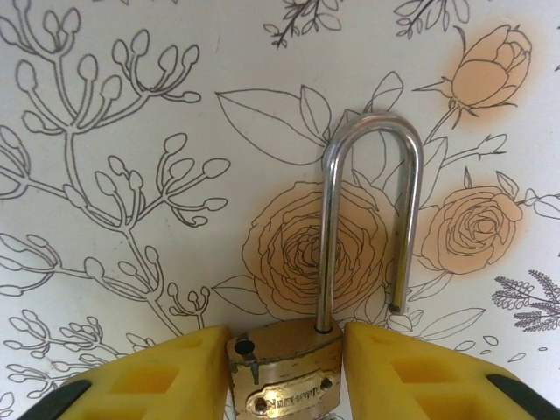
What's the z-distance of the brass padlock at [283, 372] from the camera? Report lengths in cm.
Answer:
8.1 cm or so.
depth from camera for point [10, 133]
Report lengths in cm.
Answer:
Point [10, 133] sits about 6.7 cm away.
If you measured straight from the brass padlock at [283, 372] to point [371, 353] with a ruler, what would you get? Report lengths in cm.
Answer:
I'd say 2.2 cm.
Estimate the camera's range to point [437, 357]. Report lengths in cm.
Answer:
It's about 7.0 cm away.
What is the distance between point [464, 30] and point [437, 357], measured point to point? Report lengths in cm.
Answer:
My estimate is 6.9 cm.
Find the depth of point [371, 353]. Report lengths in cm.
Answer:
It's about 7.2 cm away.
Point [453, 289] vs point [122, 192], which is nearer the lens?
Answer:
I'd say point [122, 192].
